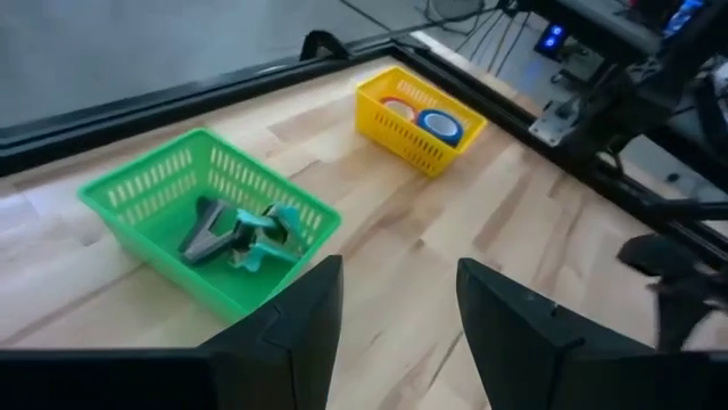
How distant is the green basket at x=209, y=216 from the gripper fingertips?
I estimate 11.3 in.
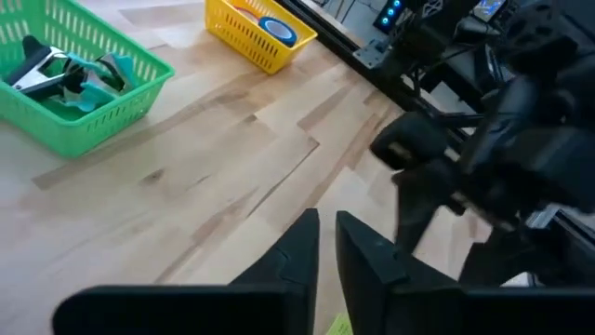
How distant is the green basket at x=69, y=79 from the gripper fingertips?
I estimate 12.1 in.
